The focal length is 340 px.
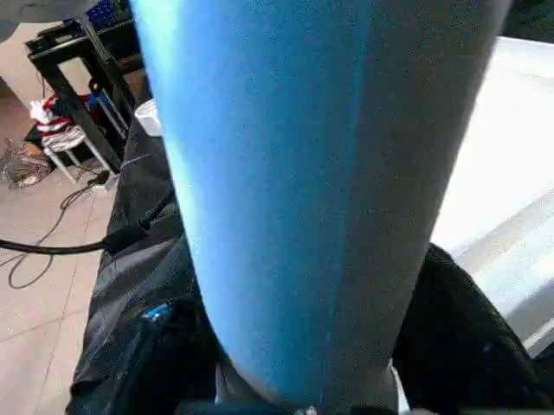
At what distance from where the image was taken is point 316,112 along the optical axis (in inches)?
1.57

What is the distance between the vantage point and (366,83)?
0.038 metres

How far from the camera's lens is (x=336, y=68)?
0.123 feet

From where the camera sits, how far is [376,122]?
41 mm

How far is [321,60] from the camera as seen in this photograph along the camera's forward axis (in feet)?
0.122

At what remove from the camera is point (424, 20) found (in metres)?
0.037

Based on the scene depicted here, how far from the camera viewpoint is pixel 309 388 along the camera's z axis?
7.1 cm

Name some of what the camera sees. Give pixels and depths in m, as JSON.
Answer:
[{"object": "leg", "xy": [329, 172], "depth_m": 0.044}]

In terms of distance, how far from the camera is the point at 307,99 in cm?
3.9
